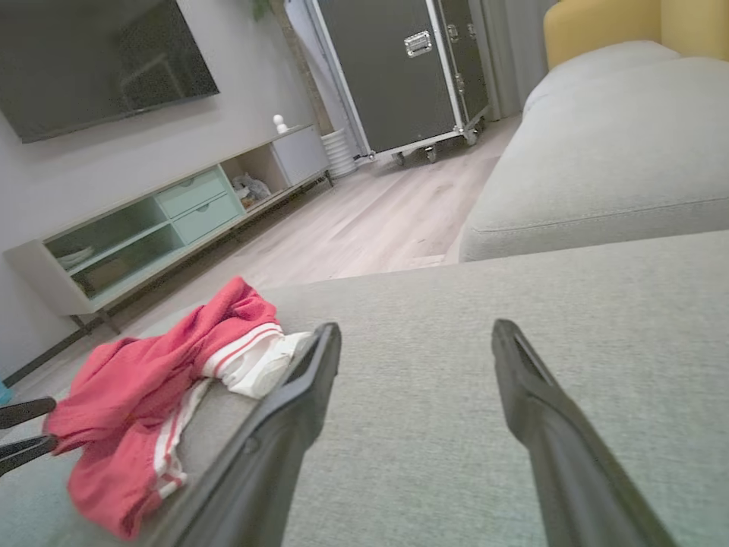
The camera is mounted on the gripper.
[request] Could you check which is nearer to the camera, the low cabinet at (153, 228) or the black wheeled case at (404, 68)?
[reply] low cabinet
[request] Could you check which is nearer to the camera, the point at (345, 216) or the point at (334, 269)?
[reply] point at (334, 269)
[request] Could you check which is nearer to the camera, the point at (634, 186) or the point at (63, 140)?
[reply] point at (634, 186)
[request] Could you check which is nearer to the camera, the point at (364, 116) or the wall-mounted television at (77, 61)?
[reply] wall-mounted television at (77, 61)
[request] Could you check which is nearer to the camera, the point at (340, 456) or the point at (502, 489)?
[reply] point at (502, 489)
